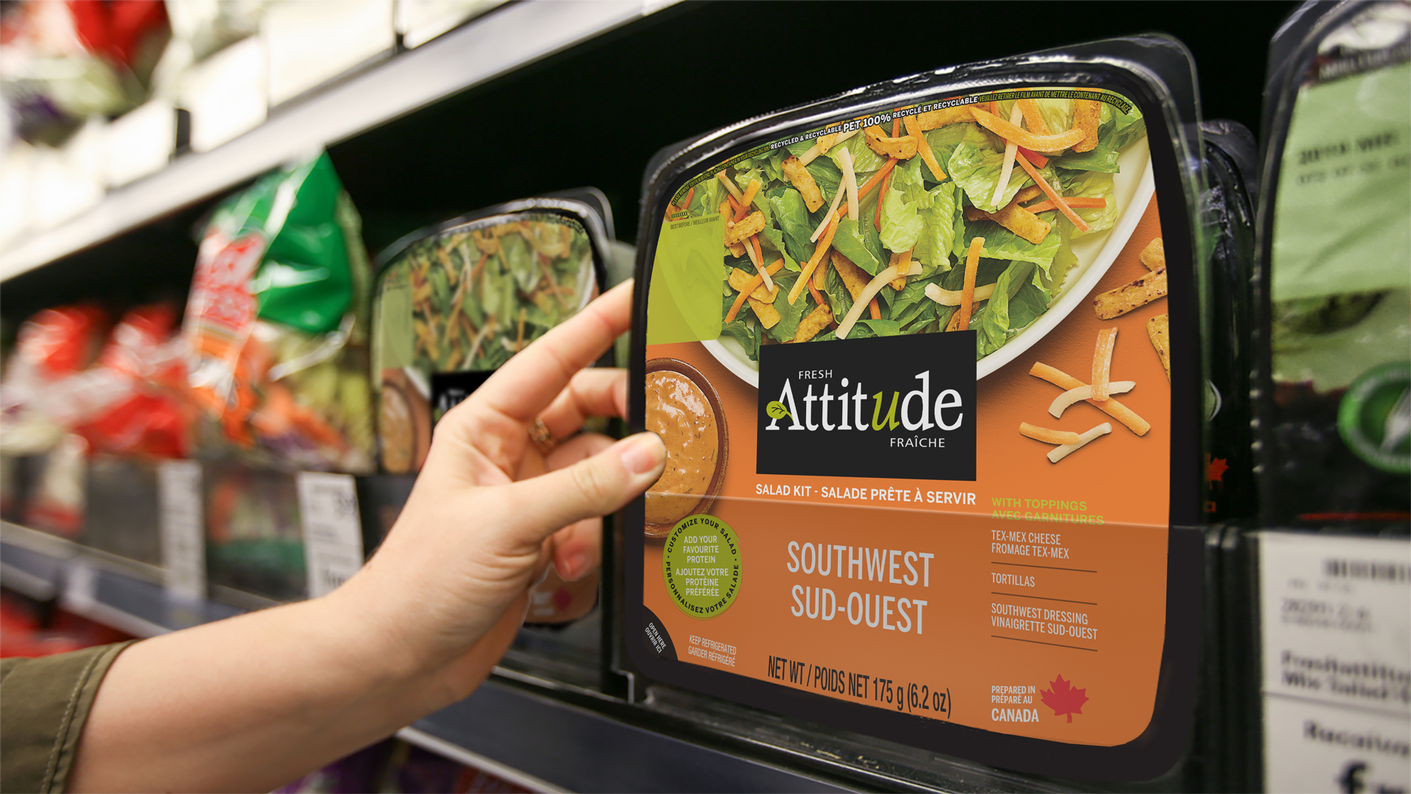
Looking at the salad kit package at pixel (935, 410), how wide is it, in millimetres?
about 175 mm
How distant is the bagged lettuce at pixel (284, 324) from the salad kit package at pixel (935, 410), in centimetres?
about 38.4 cm
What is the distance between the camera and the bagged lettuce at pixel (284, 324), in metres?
about 0.467 m
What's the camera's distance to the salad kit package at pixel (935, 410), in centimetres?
about 24.9 cm
